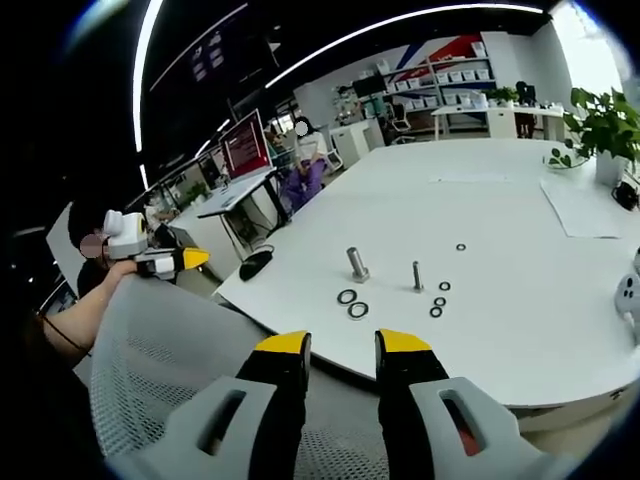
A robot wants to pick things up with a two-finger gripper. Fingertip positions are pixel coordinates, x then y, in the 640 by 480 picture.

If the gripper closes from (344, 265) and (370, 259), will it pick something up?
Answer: Yes

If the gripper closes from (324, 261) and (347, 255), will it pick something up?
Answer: No

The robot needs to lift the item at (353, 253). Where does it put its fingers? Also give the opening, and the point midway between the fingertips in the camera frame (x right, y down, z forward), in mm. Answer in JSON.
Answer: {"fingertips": [[344, 264], [369, 262]], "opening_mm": 48, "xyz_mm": [41, 44, 372]}

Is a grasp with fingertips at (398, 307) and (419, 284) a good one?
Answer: No

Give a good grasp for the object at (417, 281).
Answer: [[406, 279], [428, 275]]

